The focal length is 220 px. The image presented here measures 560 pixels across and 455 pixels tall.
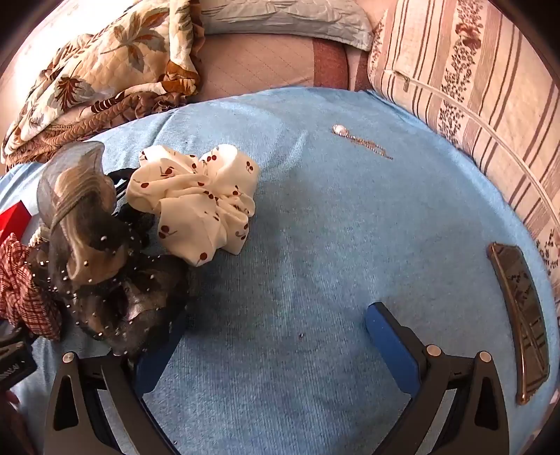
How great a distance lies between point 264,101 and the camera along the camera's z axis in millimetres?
310

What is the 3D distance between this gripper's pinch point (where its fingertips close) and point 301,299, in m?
0.022

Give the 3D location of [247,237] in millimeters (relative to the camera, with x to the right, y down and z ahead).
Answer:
(-19, -3, 137)

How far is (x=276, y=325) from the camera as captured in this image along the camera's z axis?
4.08 inches

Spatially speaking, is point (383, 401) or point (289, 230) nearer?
point (383, 401)

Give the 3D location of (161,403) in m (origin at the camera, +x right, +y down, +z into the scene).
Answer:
(-0.059, 0.082, 0.074)

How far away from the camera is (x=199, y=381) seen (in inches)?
3.32

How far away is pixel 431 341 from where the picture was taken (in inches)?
3.63

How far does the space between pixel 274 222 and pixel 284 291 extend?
0.165ft

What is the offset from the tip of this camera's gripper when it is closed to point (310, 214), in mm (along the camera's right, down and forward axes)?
(23, -56, 20)

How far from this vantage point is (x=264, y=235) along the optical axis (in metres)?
0.138

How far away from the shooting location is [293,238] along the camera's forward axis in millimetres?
137

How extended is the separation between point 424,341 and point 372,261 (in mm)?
61

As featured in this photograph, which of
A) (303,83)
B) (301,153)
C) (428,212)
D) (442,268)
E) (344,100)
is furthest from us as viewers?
(303,83)

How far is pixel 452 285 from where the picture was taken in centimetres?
11.3

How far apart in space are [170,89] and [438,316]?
0.515m

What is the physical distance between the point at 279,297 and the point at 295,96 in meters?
0.372

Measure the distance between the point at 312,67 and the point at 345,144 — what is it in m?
0.314

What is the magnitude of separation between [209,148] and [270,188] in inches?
3.90

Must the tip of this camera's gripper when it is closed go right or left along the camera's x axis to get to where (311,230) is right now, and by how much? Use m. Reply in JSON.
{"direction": "right", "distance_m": 0.022}

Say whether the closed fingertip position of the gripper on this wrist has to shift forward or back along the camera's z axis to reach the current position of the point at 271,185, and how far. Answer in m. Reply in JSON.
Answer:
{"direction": "forward", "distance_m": 0.040}

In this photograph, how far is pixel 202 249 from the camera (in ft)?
0.298

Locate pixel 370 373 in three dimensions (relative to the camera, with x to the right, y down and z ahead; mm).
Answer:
(47, 66, 86)

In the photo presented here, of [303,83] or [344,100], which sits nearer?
[344,100]

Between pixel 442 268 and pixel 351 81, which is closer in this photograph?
pixel 442 268

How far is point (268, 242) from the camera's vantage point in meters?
0.135

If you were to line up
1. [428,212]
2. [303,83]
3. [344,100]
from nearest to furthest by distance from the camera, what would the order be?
[428,212] → [344,100] → [303,83]
